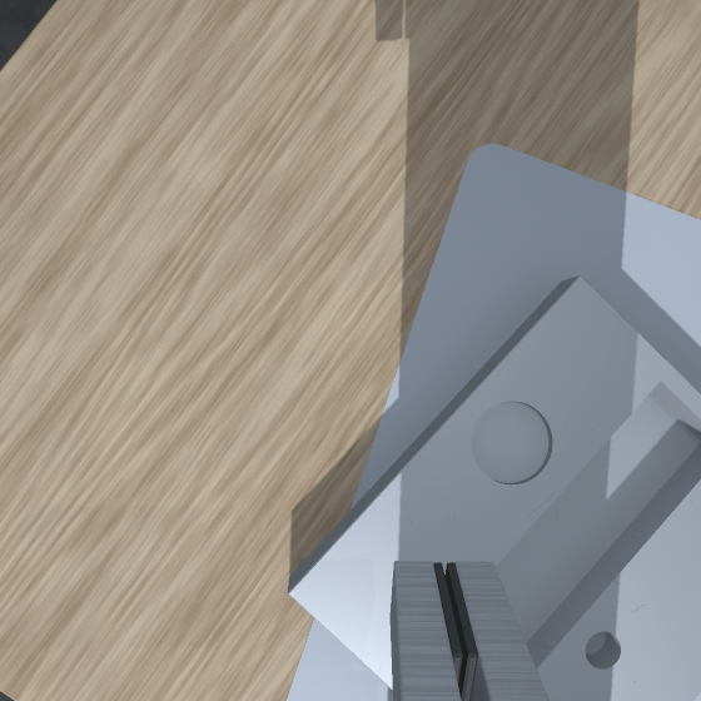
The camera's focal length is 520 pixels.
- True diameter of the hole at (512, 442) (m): 0.035 m
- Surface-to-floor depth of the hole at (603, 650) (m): 0.011 m
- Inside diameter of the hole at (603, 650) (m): 0.016 m
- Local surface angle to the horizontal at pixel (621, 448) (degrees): 0°
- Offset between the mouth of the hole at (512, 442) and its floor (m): 0.003 m
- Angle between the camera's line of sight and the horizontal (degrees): 85°
